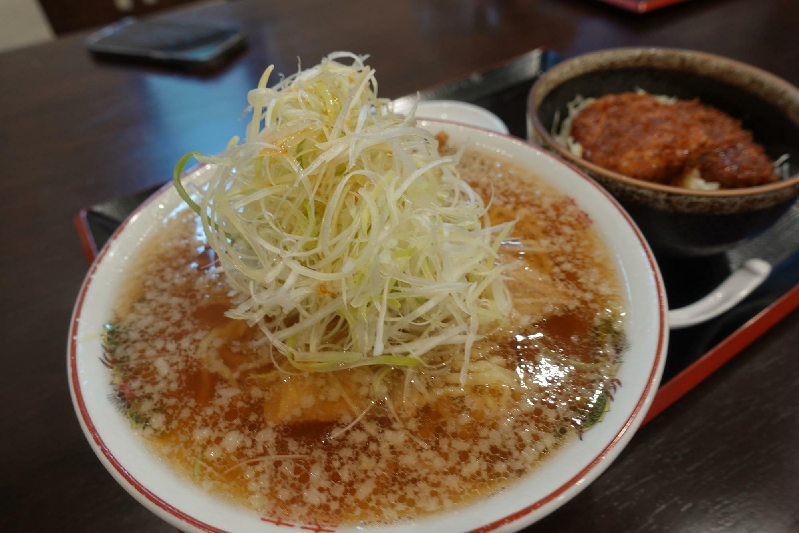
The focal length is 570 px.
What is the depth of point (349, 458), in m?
0.163
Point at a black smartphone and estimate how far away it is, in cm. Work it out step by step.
Pixel: (167, 42)
Edge pixels: (88, 39), (243, 46)
Apparent size = sqrt((243 - 88)**2 + (46 - 39)**2) = 155 px
True size ~ 12.5 cm
Depth = focal length * true size / apparent size = 570 * 12.5 / 155 = 46.0 cm
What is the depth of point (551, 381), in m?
0.175
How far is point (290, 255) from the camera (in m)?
0.176
